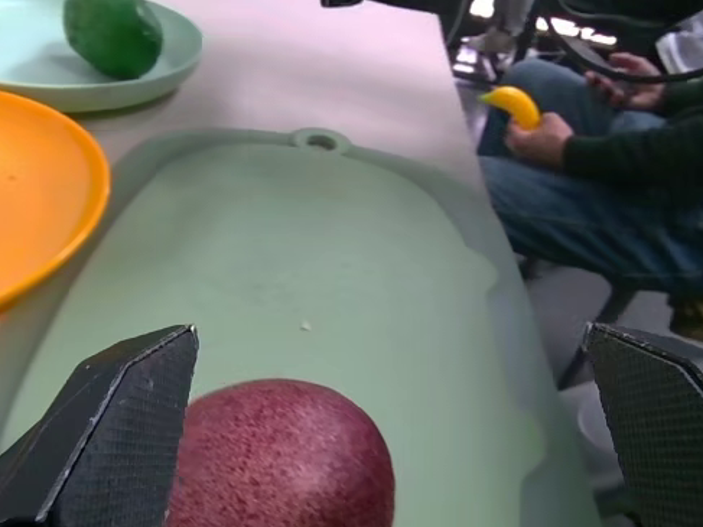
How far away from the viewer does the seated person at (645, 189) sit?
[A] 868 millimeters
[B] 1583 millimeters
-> [A]
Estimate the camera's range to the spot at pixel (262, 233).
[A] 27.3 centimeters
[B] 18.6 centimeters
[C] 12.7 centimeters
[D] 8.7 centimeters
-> [A]
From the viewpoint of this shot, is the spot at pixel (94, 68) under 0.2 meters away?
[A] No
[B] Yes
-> [A]
